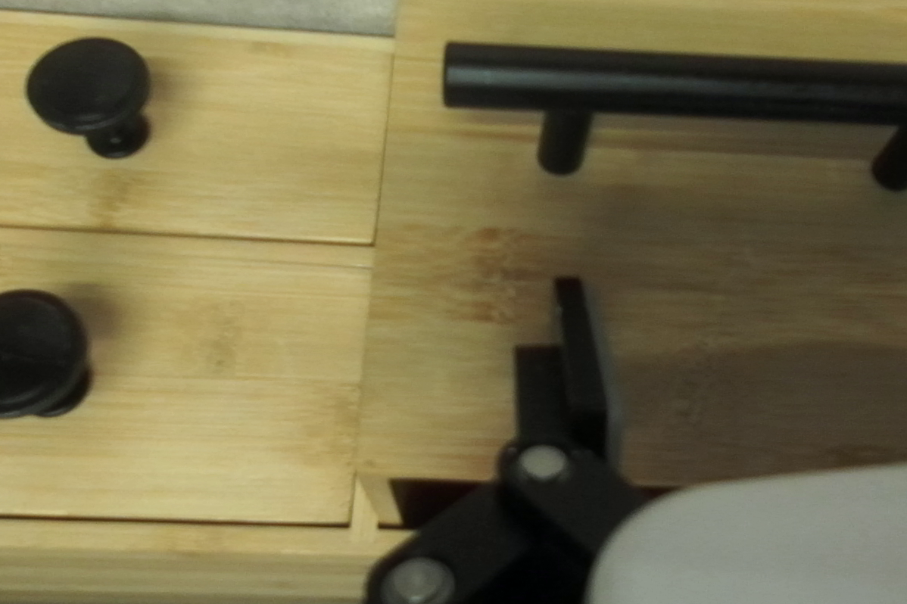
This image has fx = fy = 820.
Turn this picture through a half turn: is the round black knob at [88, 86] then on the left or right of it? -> right
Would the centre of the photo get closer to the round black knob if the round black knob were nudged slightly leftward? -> no
